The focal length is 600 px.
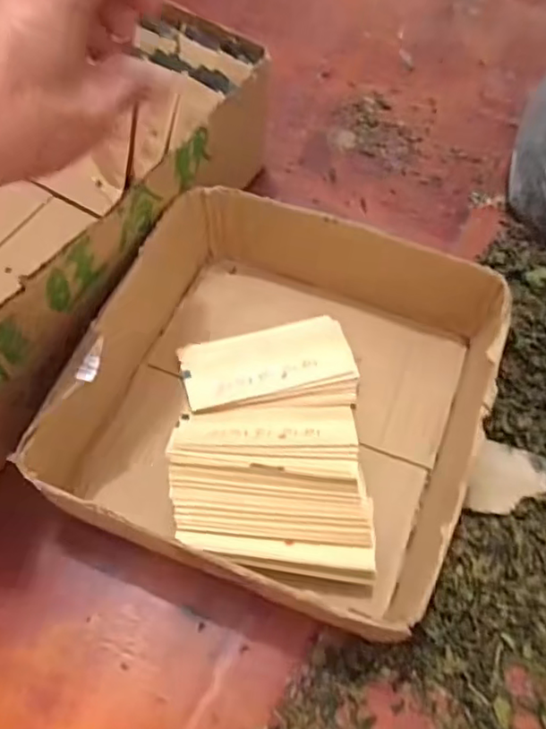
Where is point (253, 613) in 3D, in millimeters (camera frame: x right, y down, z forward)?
(-11, 147, 353)

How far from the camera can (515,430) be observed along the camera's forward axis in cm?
38.1

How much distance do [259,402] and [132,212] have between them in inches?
5.55

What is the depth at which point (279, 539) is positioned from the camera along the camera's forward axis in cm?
34.0

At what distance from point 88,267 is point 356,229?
0.17m

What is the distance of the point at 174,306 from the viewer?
0.43 m

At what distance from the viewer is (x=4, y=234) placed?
463mm

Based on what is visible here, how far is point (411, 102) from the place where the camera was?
562 mm

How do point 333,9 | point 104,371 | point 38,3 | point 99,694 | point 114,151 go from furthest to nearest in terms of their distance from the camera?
point 333,9
point 114,151
point 104,371
point 99,694
point 38,3

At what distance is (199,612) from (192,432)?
0.348 feet

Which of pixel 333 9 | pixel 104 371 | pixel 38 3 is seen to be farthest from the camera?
pixel 333 9

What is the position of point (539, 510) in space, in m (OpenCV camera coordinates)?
(0.155, 0.085, 0.346)

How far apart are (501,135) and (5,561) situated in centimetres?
52.5

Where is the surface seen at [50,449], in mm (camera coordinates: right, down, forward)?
(-134, 51, 364)

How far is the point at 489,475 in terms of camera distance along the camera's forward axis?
0.36 metres

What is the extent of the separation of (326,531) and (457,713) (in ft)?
0.41

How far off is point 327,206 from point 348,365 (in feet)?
0.53

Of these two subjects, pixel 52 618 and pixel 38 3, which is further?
pixel 52 618

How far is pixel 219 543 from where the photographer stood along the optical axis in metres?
0.34

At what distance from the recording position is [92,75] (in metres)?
0.26

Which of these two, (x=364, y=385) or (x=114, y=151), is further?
(x=114, y=151)

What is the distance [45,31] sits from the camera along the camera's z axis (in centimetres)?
23.0

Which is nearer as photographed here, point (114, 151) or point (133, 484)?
point (133, 484)
